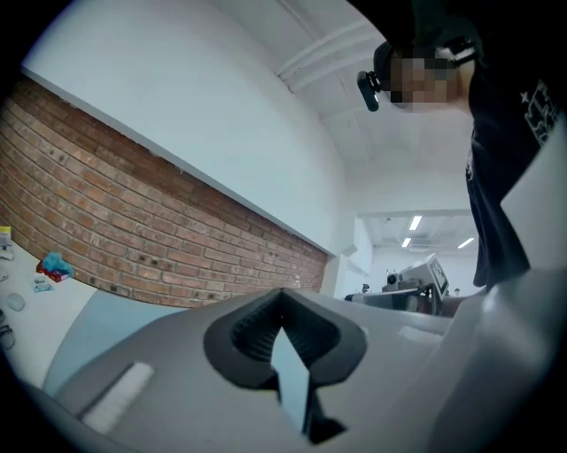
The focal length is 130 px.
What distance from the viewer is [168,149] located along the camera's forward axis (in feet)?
1.326

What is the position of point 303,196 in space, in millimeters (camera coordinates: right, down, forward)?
(187, -254, 1126)

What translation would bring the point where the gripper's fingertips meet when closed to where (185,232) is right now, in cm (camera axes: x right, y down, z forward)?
(-48.4, -2.4, 47.3)

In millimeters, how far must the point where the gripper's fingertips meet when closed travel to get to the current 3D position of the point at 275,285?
1041

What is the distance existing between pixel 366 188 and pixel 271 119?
1778 millimetres

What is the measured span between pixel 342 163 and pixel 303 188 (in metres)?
1.566

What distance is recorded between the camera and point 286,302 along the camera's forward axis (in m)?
0.101

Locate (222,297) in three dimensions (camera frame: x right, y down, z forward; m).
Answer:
(-0.353, 0.431, 0.713)

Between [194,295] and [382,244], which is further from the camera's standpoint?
[382,244]

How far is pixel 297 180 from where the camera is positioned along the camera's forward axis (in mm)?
1060

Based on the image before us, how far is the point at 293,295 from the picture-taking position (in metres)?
0.100

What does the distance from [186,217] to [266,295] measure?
2.231ft

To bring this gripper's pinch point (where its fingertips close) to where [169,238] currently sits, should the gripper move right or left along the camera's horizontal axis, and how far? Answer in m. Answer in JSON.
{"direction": "left", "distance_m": 0.535}

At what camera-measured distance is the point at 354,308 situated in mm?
69

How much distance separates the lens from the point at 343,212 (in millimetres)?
1899

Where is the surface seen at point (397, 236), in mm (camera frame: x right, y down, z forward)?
(4477, 402, 4238)

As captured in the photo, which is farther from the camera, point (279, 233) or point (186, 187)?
point (279, 233)

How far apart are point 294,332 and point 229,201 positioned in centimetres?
78.5

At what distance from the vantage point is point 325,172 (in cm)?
151.4

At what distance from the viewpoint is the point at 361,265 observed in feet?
10.423

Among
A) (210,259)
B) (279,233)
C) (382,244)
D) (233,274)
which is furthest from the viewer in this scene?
(382,244)

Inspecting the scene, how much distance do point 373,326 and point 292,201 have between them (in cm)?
99.1

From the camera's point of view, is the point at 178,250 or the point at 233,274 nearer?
the point at 178,250

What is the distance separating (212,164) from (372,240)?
19.948ft

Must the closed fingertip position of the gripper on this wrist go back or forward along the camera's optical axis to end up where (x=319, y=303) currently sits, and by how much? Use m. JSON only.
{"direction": "back", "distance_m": 0.027}

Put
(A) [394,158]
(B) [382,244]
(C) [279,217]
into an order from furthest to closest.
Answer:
(B) [382,244] → (A) [394,158] → (C) [279,217]

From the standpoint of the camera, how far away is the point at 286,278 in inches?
45.84
